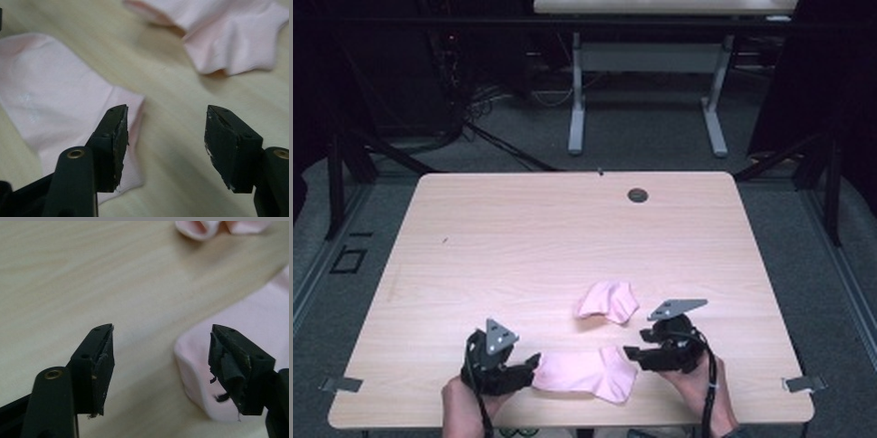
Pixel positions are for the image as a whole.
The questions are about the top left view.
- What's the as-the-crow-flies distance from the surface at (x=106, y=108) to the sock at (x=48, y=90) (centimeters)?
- Roughly 6.1 centimeters.
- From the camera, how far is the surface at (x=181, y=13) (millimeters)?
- The depth is 147 millimeters.
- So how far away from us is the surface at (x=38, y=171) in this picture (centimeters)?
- Roughly 15.3 centimeters.
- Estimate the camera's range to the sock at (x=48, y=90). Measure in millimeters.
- Approximately 178 millimeters.
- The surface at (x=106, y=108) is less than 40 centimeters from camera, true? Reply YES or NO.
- YES.
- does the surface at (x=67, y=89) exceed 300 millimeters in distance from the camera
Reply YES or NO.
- NO.
